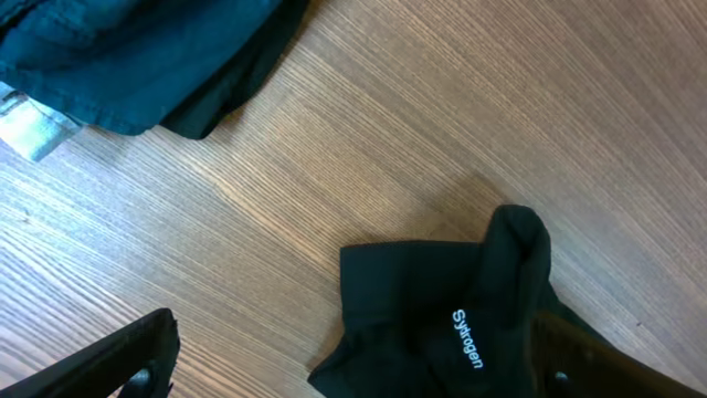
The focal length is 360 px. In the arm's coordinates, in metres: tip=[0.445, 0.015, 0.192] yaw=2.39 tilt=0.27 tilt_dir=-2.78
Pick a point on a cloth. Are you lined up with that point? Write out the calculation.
Cloth: at (443, 299)
Going straight down, the gripper lands at: (322, 189)
Offset right in the picture ≈ 0.098 m
Offset up in the picture ≈ -0.089 m
Picture right, in the arm's axes = (cos(yaw), sin(yaw)) = (cos(2.39), sin(2.39)) = (-0.731, 0.683)
Picture up, in the arm's axes = (-sin(yaw), cos(yaw)) = (-0.683, -0.731)
Move = offset right × picture right + offset up × picture up = 0.098 × (-0.731, 0.683) + (-0.089) × (-0.683, -0.731) = (-0.011, 0.132) m
Target = tip + move = (0.445, 0.015) + (-0.011, 0.132) = (0.434, 0.147) m
Distance to move = √((-0.011)² + 0.132²) = 0.132 m
Lined up (within 0.02 m)? 0.132 ≥ 0.02, so no
